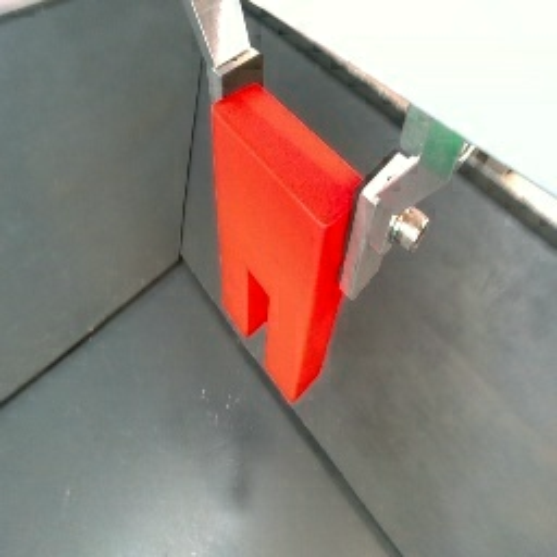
In this picture, how far from the camera is the spot at 27,88 in cm? 29.2 cm, roughly.
Tell me if the spot at 181,138 is nearer to the camera than 20 cm. Yes or no? No
Depth reading at the spot at 286,484 in cm? It's about 29.2 cm away.
Work out how far the spot at 120,223 is from the camera's viewpoint. Give it in cm. 34.2 cm, roughly.
How far off is the spot at 233,381 from the spot at 286,484 in cm? Just about 8.5 cm.
the depth at the spot at 233,381 in cm? It's roughly 33.0 cm from the lens.
Distance between the spot at 44,153 and the spot at 120,223 please
Give it in cm. The distance is about 7.7 cm.
